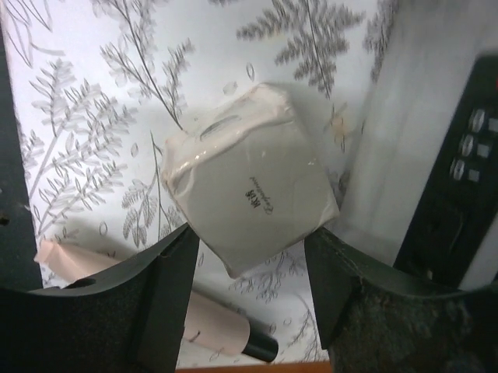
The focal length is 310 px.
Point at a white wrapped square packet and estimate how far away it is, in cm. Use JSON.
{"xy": [249, 186], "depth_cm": 11.6}
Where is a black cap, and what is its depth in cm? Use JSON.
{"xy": [261, 346], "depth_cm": 19.5}
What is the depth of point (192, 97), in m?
0.14
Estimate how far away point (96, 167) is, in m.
0.15
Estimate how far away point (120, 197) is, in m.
0.16
